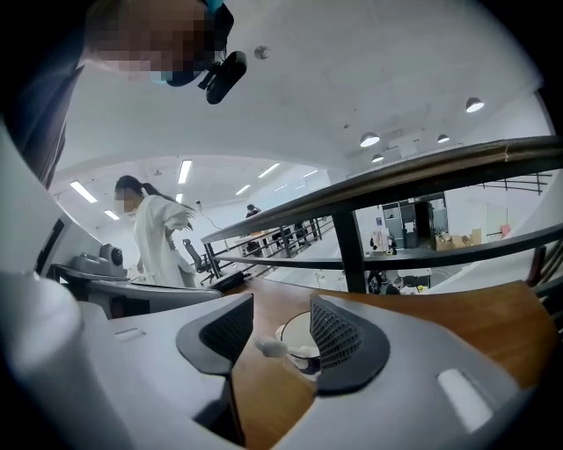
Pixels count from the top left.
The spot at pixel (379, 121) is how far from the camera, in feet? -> 9.5
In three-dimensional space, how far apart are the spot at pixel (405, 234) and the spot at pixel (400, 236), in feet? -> 0.8
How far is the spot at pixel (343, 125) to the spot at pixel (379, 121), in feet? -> 4.1
